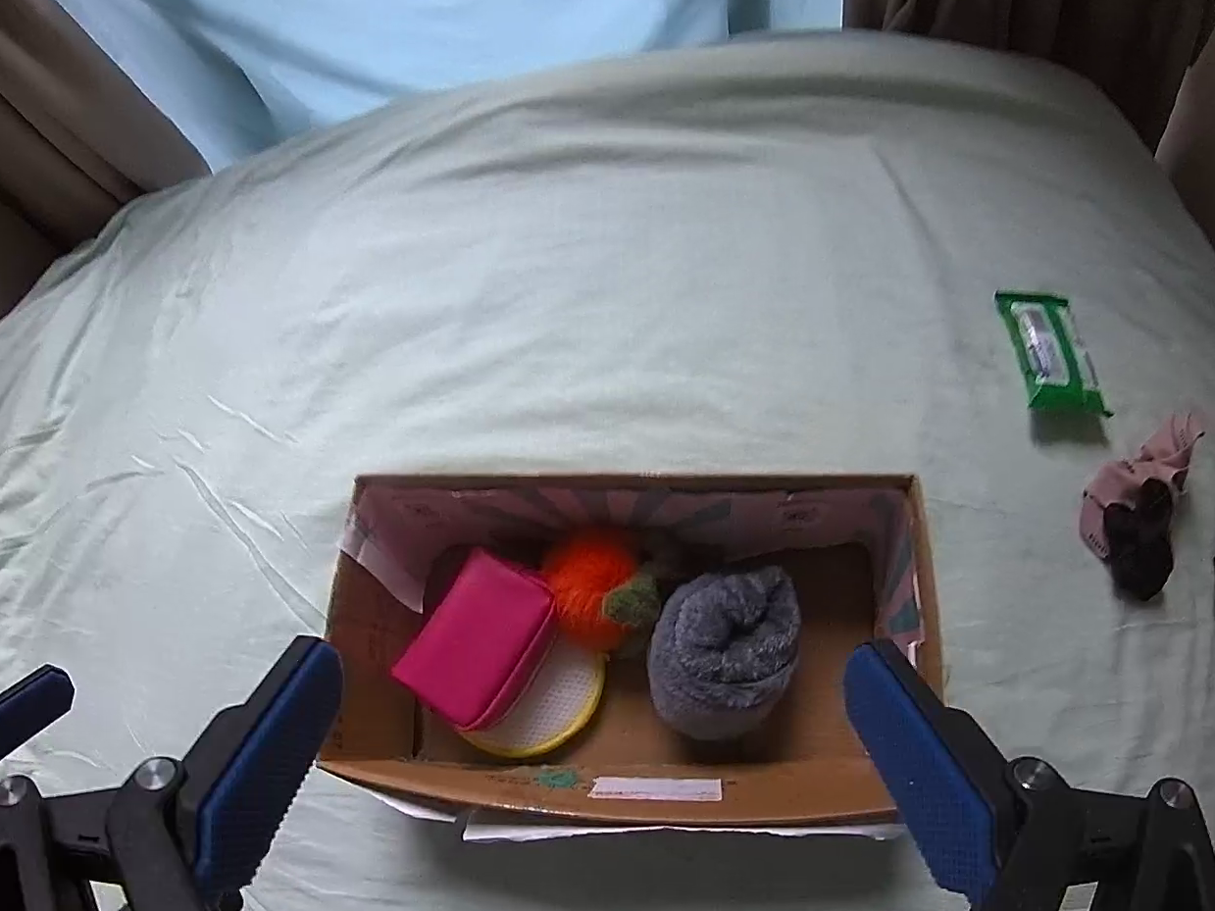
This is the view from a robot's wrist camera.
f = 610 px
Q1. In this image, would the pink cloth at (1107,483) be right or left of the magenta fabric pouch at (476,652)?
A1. right

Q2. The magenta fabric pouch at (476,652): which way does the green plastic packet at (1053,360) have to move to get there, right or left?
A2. left

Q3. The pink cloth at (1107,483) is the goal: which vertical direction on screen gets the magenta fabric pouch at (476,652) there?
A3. up

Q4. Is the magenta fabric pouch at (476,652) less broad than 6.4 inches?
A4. yes

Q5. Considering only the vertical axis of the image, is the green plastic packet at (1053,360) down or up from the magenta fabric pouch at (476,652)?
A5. up

